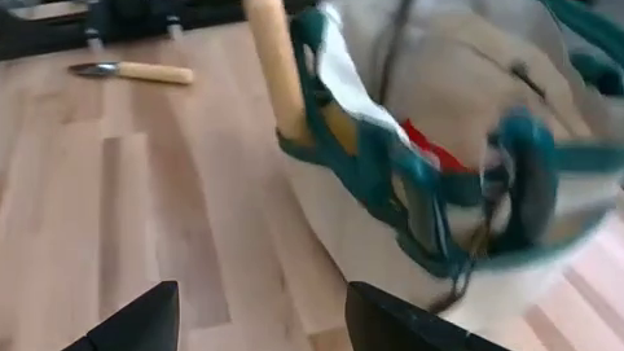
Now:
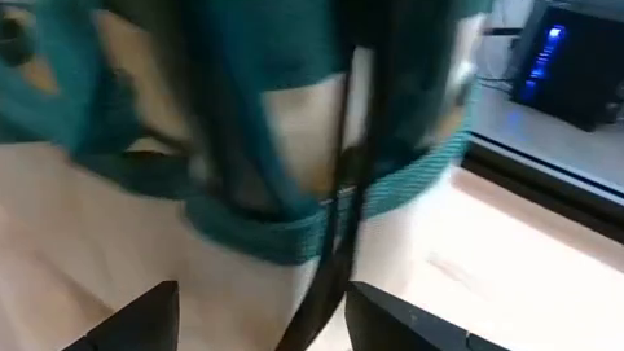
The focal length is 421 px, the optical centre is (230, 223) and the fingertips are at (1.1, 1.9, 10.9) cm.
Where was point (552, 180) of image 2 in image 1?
out of view
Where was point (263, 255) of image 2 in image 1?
[428, 270]
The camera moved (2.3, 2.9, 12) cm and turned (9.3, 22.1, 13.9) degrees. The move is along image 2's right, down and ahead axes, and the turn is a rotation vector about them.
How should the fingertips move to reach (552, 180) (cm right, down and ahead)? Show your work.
In image 1: out of view, so can't triangulate
Estimated depth ≈ 24.0 cm
Right of the camera ≈ 18.5 cm
Down from the camera ≈ -2.5 cm
From the fingertips = (right, down, depth) - fingertips = (18.5, -2.5, 24.0) - (1.1, 1.9, 10.9) = (17.4, -4.4, 13.1) cm
Between the fingers? no
